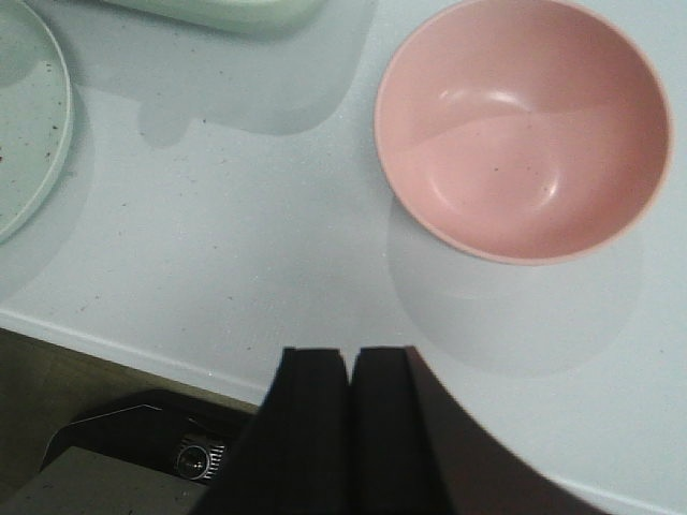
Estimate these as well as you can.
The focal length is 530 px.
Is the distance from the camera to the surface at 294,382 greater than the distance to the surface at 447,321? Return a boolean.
false
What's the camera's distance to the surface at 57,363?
approx. 106.4 centimetres
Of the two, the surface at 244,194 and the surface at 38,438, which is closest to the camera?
the surface at 244,194
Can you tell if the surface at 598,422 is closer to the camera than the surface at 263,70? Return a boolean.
true
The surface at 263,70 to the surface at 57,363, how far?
approx. 96.9 centimetres
